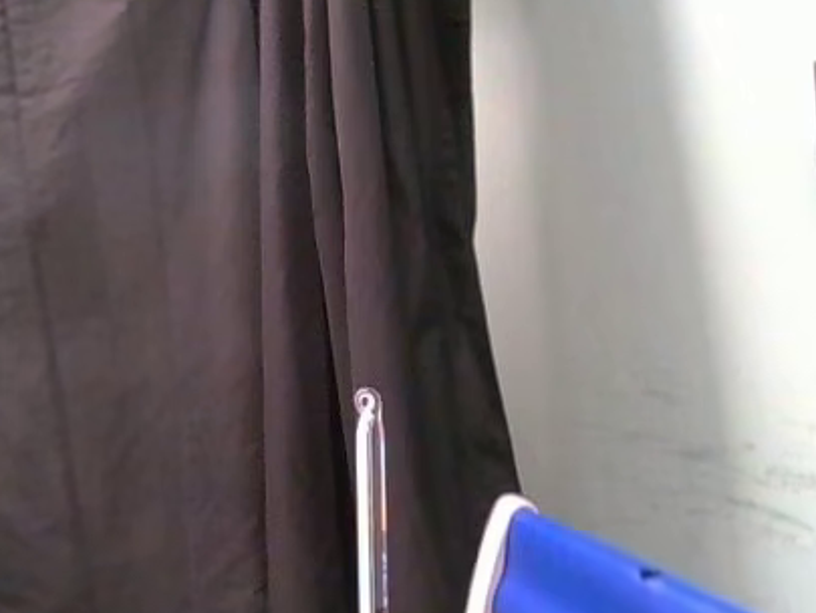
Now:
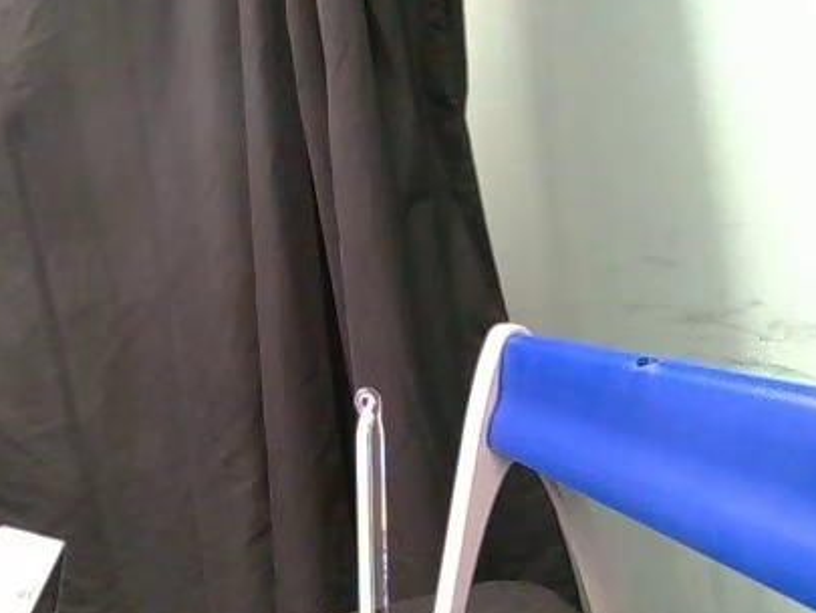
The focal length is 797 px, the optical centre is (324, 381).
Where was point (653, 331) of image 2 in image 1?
[654, 461]
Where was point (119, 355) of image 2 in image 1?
[125, 455]
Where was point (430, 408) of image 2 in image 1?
[431, 531]
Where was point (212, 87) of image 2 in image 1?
[230, 203]
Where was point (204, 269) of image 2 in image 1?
[213, 376]
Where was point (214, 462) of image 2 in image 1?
[213, 568]
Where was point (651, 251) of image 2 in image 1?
[651, 384]
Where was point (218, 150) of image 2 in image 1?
[233, 263]
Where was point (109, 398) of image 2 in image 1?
[112, 496]
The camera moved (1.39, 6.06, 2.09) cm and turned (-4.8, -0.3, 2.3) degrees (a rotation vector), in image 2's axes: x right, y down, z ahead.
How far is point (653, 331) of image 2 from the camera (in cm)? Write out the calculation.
In image 1: (654, 461)
Lens distortion: small
Corrected for the turn = (654, 461) rotated by (4.8, 0.3, -2.3) degrees = (659, 381)
Shift in y = 381 - 331 = 50 px
Pixels from centre = 381 - 381 = 0 px
Depth = (focal length * move down - pixels from centre * move ahead) / shift = (797 * 6.06 - 0 * 2.09) / 50 = (4829.82 - 0) / 50 = 4829.82 / 50 = 96.6 cm
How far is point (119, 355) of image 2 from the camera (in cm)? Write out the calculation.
In image 1: (125, 455)
Lens distortion: small
Corrected for the turn = (125, 455) rotated by (4.8, 0.3, -2.3) degrees = (132, 396)
Shift in y = 396 - 355 = 41 px
Pixels from centre = 396 - 381 = 15 px
Depth = (focal length * move down - pixels from centre * move ahead) / shift = (797 * 6.06 - 15 * 2.09) / 41 = (4829.82 - 31.35) / 41 = 4798.47 / 41 = 117.0 cm
